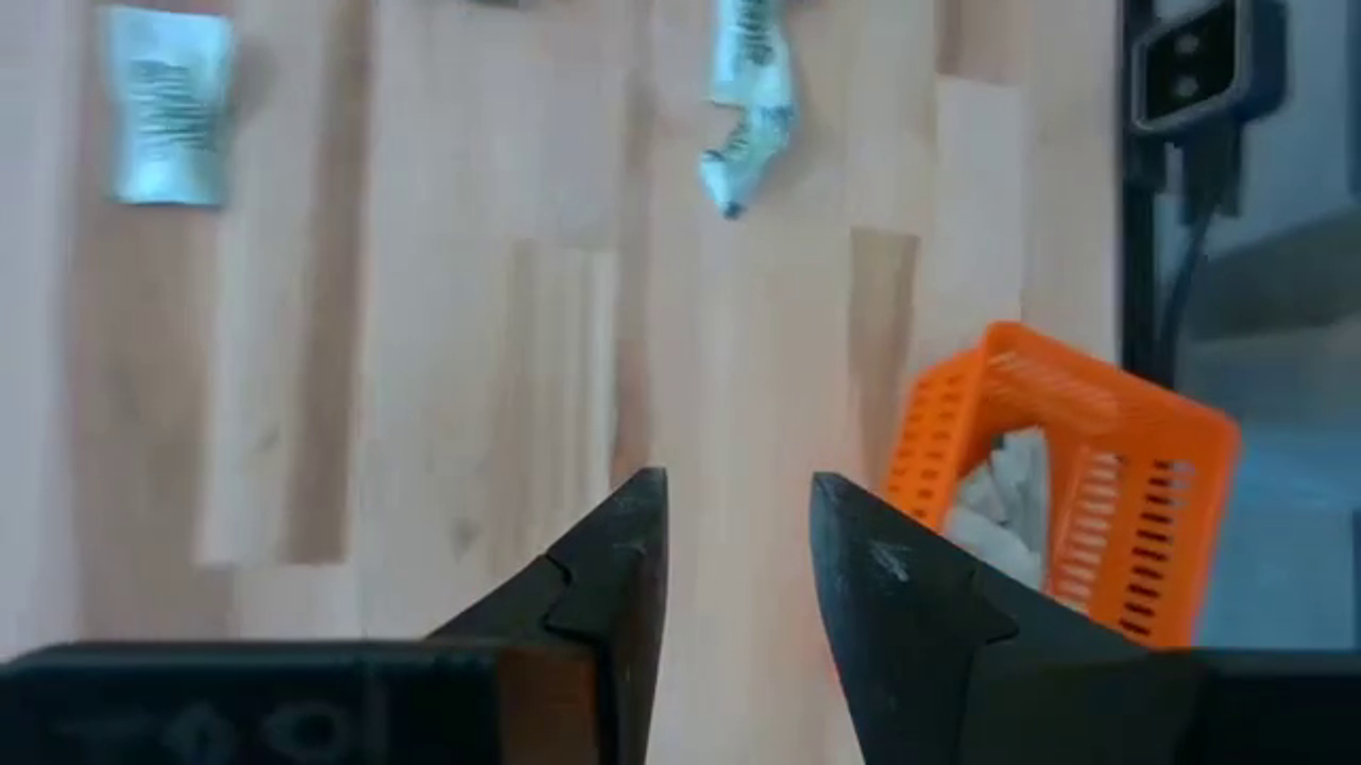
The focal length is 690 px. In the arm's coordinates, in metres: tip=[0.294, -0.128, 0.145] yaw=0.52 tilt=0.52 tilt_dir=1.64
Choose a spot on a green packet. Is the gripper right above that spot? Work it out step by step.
Green packet: at (166, 49)
Where the gripper would land: (616, 485)
Error right in the image ≈ -0.149 m
Error up in the image ≈ 0.140 m
Image right, in the arm's axes = (cos(yaw), sin(yaw)) = (cos(0.52), sin(0.52)) = (0.868, 0.497)
Image up, in the arm's axes = (-sin(yaw), cos(yaw)) = (-0.497, 0.868)
Move = error right · image right + error up · image up = -0.149 · (0.868, 0.497) + 0.140 · (-0.497, 0.868) = (-0.199, 0.047) m
New position = tip + move = (0.294, -0.128) + (-0.199, 0.047) = (0.095, -0.081) m
Length of the move = √((-0.199)² + 0.047²) = 0.204 m
Lined up (within 0.02 m)? 0.204 ≥ 0.02, so no
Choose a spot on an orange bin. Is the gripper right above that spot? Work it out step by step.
Orange bin: at (1140, 445)
Where the gripper would land: (616, 485)
Error right in the image ≈ 0.202 m
Error up in the image ≈ 0.015 m
Image right, in the arm's axes = (cos(yaw), sin(yaw)) = (cos(0.52), sin(0.52)) = (0.868, 0.497)
Image up, in the arm's axes = (-sin(yaw), cos(yaw)) = (-0.497, 0.868)
Move = error right · image right + error up · image up = 0.202 · (0.868, 0.497) + 0.015 · (-0.497, 0.868) = (0.168, 0.113) m
New position = tip + move = (0.294, -0.128) + (0.168, 0.113) = (0.462, -0.015) m
Length of the move = √(0.168² + 0.113²) = 0.202 m
Lined up (within 0.02 m)? 0.202 ≥ 0.02, so no
